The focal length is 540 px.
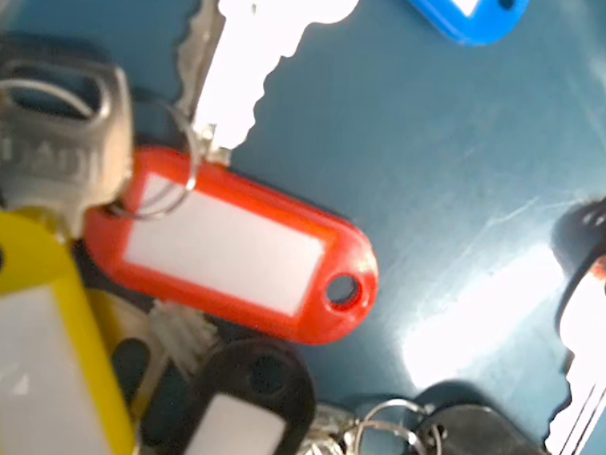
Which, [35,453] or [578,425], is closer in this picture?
[35,453]

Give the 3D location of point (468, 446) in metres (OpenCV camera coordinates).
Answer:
(0.033, 0.041, 0.102)

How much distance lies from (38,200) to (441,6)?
64 millimetres

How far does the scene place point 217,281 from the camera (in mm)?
90

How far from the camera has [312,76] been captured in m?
0.088

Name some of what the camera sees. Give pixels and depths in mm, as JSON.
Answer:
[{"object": "keys", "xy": [29, 372], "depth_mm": 84}, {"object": "storage box", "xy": [486, 148], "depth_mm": 92}]

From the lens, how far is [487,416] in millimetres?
100

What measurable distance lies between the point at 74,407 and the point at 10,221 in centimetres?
2.7

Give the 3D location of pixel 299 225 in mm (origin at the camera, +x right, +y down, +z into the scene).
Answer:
(0, 0, 89)

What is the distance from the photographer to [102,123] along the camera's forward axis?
0.275ft

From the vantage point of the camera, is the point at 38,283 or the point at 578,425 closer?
the point at 38,283

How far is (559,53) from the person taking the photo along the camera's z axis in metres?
0.089

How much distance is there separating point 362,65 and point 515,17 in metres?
0.024

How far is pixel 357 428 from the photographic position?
102mm

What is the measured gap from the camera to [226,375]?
0.305 ft

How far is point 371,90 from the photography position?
89 mm
